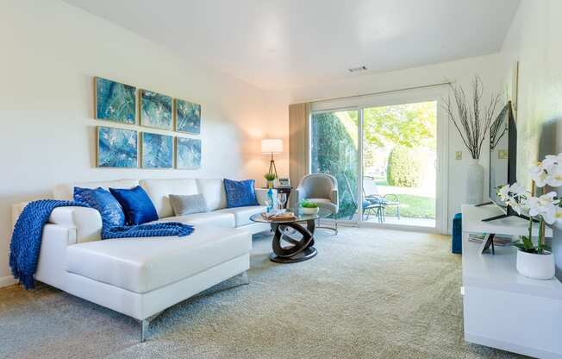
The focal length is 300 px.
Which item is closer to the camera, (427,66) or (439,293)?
(439,293)

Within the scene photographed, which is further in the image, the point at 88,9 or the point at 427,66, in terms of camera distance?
the point at 427,66

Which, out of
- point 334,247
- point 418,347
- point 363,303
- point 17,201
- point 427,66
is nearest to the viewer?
point 418,347

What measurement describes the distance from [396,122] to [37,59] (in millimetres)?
4540

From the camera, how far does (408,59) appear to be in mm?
4094

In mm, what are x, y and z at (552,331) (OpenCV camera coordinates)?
(1234, 692, 1353)

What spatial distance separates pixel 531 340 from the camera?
4.58ft

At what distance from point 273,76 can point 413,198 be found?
2979 mm

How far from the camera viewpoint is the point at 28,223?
7.15ft

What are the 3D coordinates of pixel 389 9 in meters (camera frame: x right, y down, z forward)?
(1.04, -1.62, 2.85)

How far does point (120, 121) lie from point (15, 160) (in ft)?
3.30

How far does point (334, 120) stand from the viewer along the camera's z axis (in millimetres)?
5258

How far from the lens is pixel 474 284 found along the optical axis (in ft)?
4.89

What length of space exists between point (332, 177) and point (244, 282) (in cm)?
275

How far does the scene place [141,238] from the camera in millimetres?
2088

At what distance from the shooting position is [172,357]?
4.82 ft

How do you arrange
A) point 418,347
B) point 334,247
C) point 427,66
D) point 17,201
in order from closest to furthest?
1. point 418,347
2. point 17,201
3. point 334,247
4. point 427,66

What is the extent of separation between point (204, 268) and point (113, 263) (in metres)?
0.54

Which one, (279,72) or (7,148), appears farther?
(279,72)

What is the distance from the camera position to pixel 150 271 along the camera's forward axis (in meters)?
1.62

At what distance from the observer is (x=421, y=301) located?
208cm

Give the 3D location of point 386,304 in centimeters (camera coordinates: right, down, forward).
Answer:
(73, 86, 204)

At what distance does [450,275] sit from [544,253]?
3.97 feet
